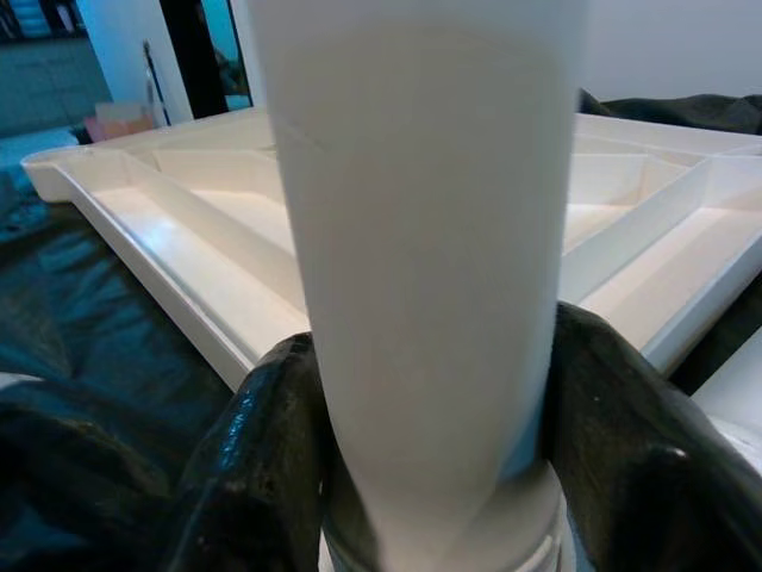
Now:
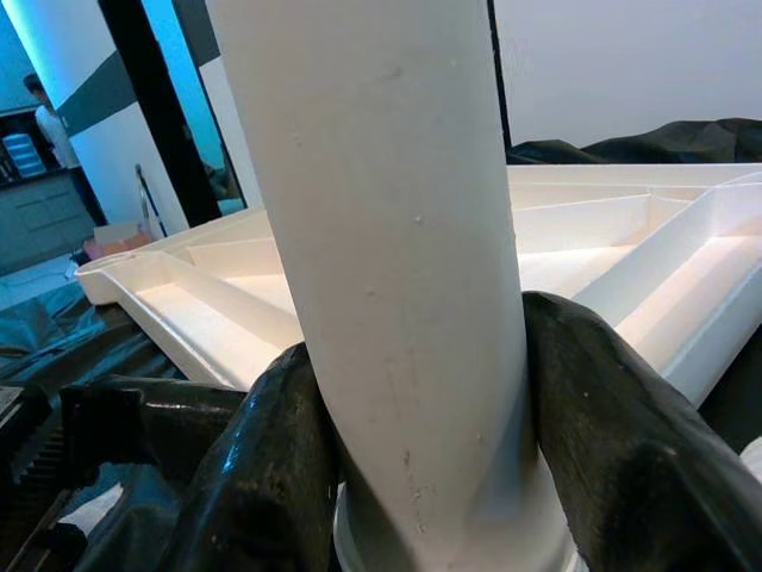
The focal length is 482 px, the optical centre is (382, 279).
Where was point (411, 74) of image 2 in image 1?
out of view
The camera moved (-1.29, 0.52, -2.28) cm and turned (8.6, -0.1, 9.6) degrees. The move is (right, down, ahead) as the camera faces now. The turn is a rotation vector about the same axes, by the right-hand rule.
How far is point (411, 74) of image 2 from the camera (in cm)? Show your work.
Same point in image 1: out of view, so can't triangulate
Estimated depth ~ 5.9 cm
